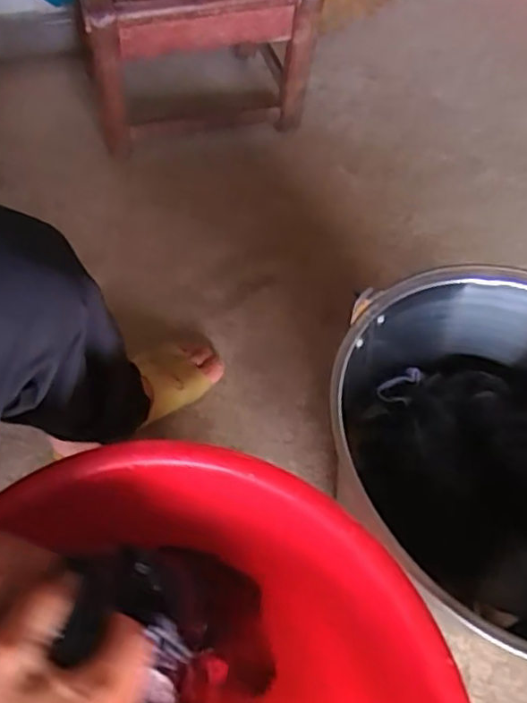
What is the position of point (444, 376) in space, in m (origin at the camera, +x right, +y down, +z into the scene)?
(0.200, 0.021, 0.745)

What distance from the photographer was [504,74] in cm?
128.2

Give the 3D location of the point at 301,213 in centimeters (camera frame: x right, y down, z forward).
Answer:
(6.3, -23.7, 104.9)

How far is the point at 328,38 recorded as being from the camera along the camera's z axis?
4.049 feet

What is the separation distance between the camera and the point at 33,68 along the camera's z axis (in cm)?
112.3

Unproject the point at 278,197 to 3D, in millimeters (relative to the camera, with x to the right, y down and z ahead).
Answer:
(26, -267, 1055)

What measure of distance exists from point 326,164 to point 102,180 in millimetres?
399

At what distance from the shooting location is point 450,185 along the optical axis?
1113 millimetres

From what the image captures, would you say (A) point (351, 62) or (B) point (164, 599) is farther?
(A) point (351, 62)

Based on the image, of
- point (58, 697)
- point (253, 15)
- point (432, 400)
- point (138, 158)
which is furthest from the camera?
point (138, 158)

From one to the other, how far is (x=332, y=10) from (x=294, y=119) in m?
0.406

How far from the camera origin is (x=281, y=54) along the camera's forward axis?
1.093m

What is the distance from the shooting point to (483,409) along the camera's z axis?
0.697m

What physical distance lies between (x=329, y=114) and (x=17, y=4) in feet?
2.063

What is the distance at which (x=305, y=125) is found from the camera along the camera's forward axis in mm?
1169

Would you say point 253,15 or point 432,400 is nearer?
point 432,400

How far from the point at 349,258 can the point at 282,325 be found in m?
0.179

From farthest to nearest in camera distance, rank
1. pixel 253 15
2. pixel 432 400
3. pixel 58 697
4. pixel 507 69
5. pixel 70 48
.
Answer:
pixel 507 69
pixel 70 48
pixel 253 15
pixel 432 400
pixel 58 697

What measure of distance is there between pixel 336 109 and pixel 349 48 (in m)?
0.149

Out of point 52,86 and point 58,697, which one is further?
point 52,86

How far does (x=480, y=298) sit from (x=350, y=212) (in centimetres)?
43.6

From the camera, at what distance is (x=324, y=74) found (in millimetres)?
1218

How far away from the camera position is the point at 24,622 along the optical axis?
351 mm
